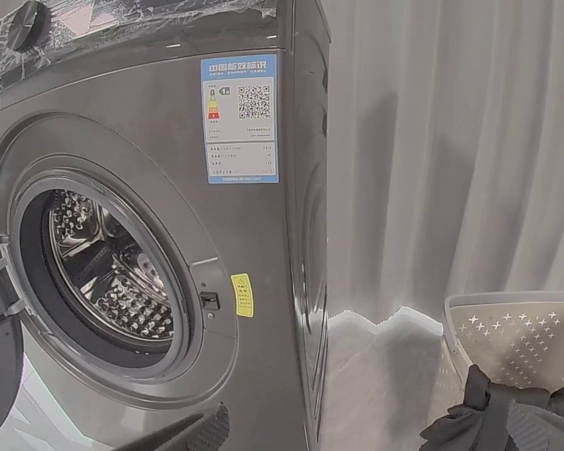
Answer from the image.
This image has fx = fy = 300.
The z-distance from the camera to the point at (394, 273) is 93 cm.
